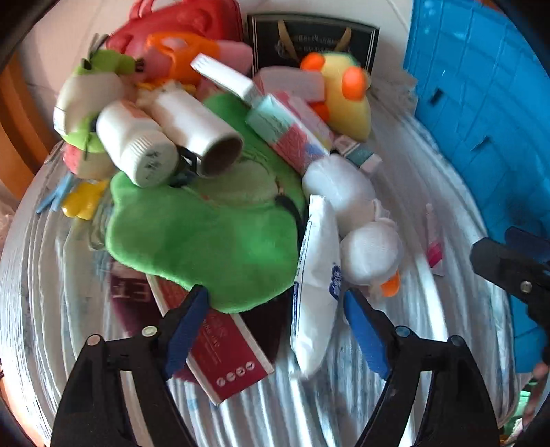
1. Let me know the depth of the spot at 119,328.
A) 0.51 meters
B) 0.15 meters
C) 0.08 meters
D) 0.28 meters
B) 0.15 meters
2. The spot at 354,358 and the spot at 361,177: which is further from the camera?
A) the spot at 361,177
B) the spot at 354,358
A) the spot at 361,177
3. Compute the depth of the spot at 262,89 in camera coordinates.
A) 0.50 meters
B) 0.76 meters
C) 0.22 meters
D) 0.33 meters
C) 0.22 meters
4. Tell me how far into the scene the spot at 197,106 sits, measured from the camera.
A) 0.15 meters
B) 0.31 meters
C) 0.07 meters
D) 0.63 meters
A) 0.15 meters
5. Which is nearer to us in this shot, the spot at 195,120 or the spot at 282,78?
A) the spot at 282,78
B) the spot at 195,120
B) the spot at 195,120
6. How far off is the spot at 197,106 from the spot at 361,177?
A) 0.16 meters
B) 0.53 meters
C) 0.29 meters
A) 0.16 meters
